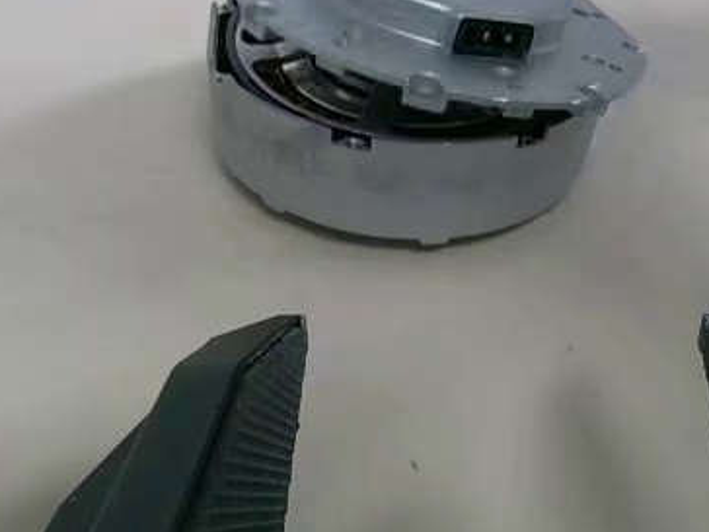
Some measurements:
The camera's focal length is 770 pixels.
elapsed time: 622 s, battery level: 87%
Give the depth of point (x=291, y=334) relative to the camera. about 9.7 centimetres
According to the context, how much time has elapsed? The elapsed time is 622 seconds.
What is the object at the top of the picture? It is a round, silver-grey metal part that looks like a motor, with a small dark connector socket on top.
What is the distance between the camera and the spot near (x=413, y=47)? about 14.6 centimetres
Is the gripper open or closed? Open
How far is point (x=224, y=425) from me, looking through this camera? about 7.1 centimetres
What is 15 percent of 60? Nine
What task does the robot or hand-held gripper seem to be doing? Reaching for a metal part
